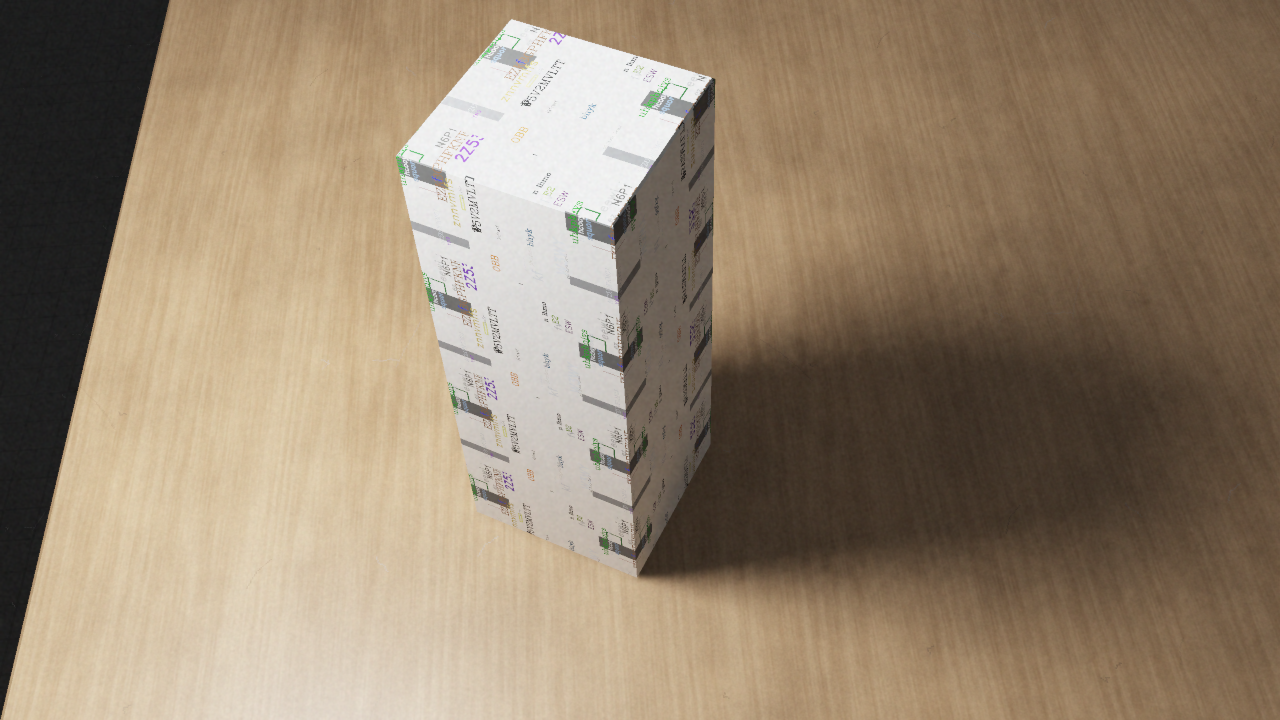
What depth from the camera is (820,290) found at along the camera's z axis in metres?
0.618

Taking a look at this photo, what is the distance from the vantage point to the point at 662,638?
51.5cm

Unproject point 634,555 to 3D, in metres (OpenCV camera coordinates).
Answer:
(-0.002, 0.072, 0.518)

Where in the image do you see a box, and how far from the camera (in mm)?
(572,283), 409 mm

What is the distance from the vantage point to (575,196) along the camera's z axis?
38.9 centimetres

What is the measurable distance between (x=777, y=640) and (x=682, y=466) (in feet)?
0.246

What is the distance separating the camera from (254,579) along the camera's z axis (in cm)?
53.6

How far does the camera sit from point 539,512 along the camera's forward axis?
52.7cm

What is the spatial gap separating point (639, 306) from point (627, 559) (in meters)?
0.134

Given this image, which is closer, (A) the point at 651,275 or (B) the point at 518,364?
(A) the point at 651,275

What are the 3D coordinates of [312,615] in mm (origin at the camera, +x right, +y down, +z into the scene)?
(-123, 96, 526)

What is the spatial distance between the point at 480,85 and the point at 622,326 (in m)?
0.084

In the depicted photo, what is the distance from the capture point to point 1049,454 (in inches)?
22.05

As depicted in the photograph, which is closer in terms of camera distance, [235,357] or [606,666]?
[606,666]

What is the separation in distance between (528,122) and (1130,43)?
0.428 meters

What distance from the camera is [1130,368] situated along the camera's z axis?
23.06 inches

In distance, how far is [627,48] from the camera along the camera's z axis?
72.6cm

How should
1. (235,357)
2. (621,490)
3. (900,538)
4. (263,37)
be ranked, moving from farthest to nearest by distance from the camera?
(263,37) → (235,357) → (900,538) → (621,490)
